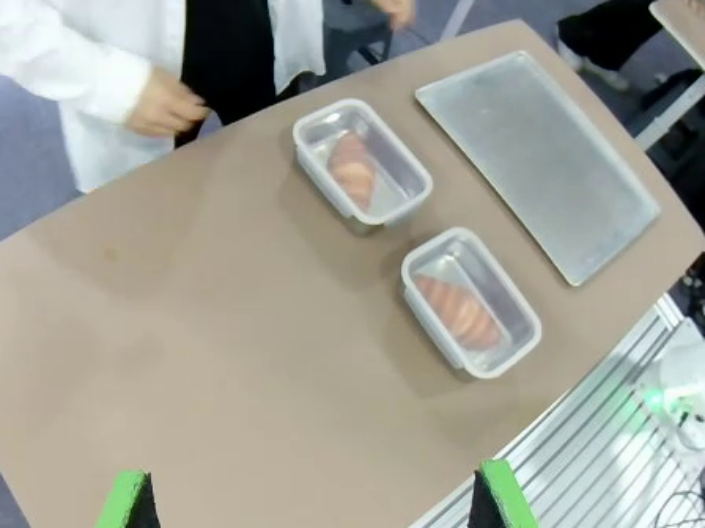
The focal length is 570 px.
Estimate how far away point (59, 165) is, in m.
1.643
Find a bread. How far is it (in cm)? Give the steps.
Pixel: (460, 310)
Opposite edges: (427, 275), (491, 346)
Apparent span = √((491 − 427)² + (346 − 275)²) = 96 px
Physical span ≈ 13.1 cm
Depth = focal length × physical span ÷ apparent span = 570 × 13.1 ÷ 96 = 77.8 cm
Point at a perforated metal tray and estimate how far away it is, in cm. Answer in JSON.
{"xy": [509, 117], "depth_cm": 91.2}
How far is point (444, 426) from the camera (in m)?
0.711
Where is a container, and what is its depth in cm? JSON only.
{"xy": [403, 184], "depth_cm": 80.1}
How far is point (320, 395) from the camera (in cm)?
69.6
